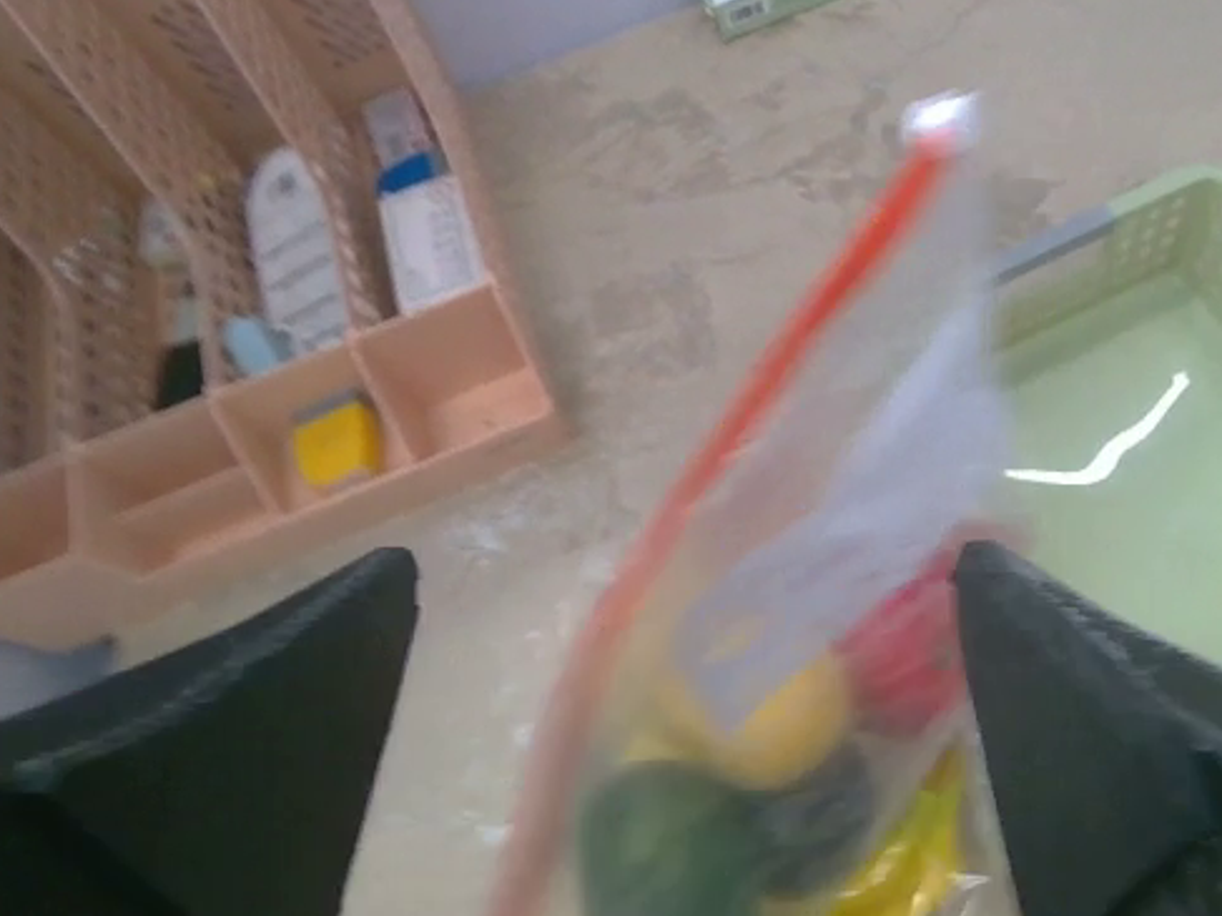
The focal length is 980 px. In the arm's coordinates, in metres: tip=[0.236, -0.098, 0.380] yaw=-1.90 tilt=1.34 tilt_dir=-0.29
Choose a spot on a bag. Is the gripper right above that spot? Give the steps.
Bag: pixel (756, 809)
Going straight down, the gripper lands at: (803, 756)
Gap right in the picture: about -0.017 m
Gap up in the picture: about -0.013 m
Picture right, in the arm's axes = (cos(yaw), sin(yaw)) = (cos(-1.90), sin(-1.90)) = (-0.323, -0.946)
Picture up, in the arm's axes = (-sin(yaw), cos(yaw)) = (0.946, -0.323)
Move = gap right * picture right + gap up * picture up = -0.017 * (-0.323, -0.946) + (-0.013) * (0.946, -0.323) = (-0.007, 0.020) m
Target = tip + move = (0.236, -0.098) + (-0.007, 0.020) = (0.229, -0.078) m
Length of the move = sqrt((-0.007)^2 + 0.020^2) = 0.021 m
Lined up (within 0.02 m)? 0.021 >= 0.02, so no
